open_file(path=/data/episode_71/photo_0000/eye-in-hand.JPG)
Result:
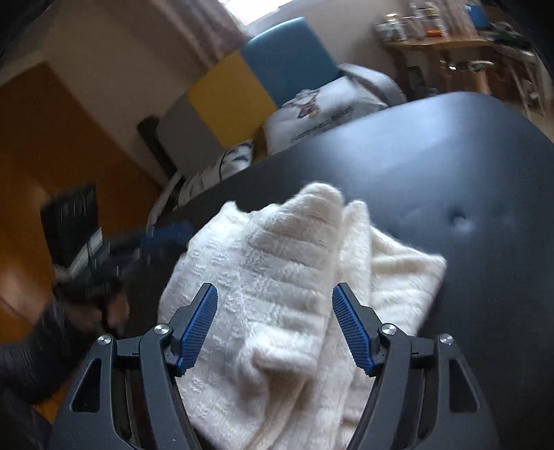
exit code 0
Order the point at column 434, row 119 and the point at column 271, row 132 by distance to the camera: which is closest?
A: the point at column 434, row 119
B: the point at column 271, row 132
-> A
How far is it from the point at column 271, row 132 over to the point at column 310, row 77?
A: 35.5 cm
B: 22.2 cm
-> A
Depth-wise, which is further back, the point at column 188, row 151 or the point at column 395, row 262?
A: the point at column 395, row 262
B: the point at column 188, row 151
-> B
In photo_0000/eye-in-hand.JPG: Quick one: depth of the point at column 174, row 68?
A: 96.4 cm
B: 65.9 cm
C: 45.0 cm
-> A
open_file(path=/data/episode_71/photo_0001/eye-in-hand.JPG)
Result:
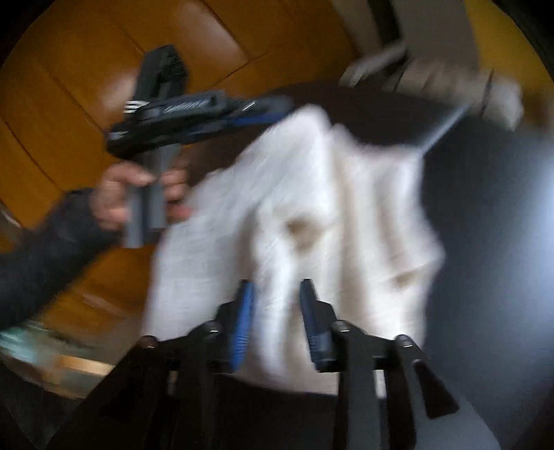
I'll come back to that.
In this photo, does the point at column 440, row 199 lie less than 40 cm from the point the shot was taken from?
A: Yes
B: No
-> A
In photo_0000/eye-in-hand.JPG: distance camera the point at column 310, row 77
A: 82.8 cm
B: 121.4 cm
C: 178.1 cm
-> A
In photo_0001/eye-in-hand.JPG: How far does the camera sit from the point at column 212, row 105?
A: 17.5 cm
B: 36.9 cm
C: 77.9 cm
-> A
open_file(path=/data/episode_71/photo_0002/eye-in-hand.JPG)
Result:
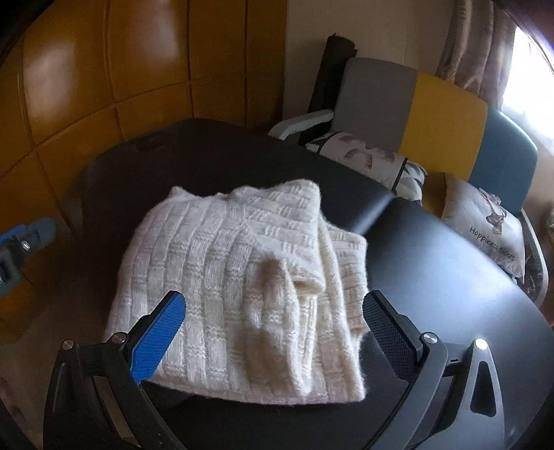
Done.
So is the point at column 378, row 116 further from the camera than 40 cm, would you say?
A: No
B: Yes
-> B
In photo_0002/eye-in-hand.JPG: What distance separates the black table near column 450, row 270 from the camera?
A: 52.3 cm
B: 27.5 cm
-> B
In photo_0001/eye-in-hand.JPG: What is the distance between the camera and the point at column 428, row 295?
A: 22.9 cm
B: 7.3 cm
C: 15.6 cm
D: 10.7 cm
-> C
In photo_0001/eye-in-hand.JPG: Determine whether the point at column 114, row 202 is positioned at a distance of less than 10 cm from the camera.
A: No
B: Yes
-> A
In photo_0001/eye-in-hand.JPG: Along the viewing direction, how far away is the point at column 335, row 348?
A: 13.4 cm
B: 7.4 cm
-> B
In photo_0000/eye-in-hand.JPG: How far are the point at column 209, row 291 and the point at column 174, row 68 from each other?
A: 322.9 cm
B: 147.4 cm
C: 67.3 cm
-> B
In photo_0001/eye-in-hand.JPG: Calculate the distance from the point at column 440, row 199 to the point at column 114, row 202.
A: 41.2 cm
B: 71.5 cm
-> A
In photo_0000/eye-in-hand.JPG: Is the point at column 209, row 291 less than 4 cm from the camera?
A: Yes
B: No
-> B
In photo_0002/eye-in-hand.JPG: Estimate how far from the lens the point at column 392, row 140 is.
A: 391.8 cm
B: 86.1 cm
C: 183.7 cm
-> B
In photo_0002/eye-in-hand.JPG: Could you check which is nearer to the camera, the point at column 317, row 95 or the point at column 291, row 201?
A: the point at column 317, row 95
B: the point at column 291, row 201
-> B
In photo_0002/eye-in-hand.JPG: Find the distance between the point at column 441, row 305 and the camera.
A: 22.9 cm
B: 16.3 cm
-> A
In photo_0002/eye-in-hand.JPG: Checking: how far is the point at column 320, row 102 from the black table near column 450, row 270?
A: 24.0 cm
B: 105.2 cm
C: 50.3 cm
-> B
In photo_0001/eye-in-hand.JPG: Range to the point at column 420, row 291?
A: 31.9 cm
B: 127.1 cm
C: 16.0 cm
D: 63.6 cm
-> C
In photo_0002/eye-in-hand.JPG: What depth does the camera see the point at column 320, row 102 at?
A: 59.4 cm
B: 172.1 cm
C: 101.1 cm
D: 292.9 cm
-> C
